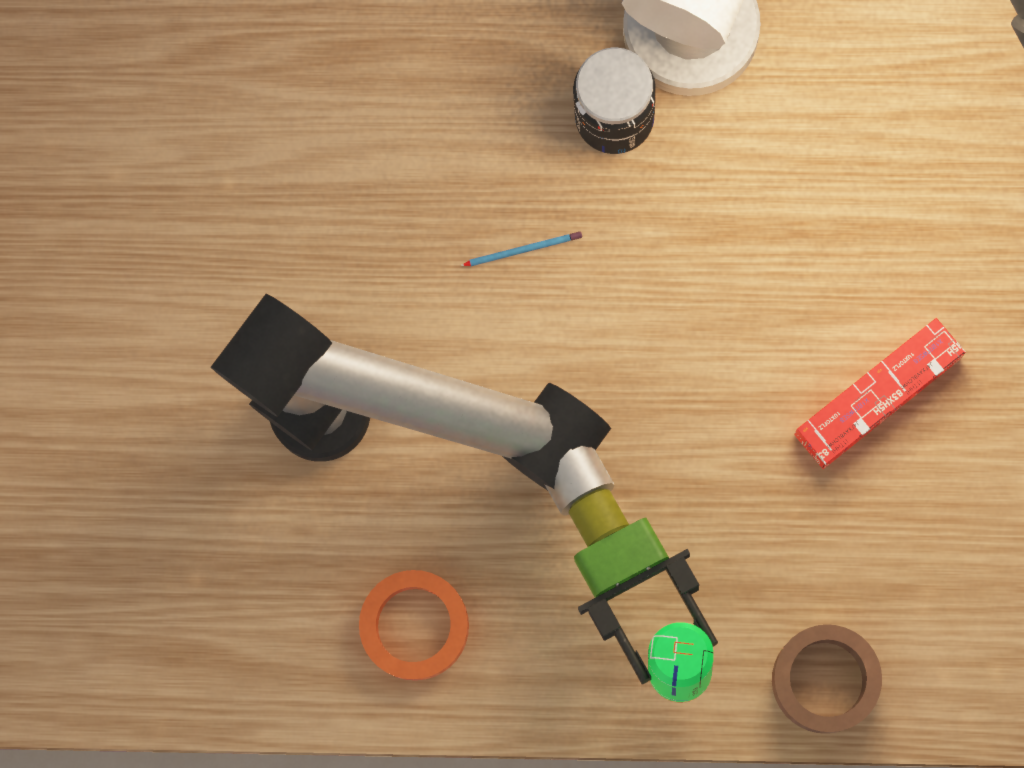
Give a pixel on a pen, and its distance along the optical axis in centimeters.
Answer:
[523,249], 254.6 centimeters

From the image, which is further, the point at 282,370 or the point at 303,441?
the point at 303,441

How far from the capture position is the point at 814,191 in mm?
2549

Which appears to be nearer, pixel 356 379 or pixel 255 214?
pixel 356 379

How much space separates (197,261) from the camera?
2567 mm

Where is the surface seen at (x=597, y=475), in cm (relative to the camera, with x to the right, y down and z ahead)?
(8.4, 9.0, 239.5)

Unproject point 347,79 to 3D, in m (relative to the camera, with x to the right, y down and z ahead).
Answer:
(-0.175, -0.324, 2.594)

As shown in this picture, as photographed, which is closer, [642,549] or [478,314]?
[642,549]

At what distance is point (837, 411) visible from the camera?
8.100ft

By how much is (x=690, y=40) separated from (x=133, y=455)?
2.345ft

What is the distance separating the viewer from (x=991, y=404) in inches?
98.52

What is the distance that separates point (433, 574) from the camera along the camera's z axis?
8.118 ft

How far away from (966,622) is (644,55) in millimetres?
672

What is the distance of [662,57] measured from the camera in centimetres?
254.6

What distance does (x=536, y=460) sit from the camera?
2.394 meters

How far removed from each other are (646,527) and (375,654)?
31.1 cm

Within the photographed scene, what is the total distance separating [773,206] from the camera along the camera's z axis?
2549mm

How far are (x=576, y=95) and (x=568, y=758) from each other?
2.200ft

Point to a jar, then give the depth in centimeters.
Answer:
(680, 662), 230.7 centimeters
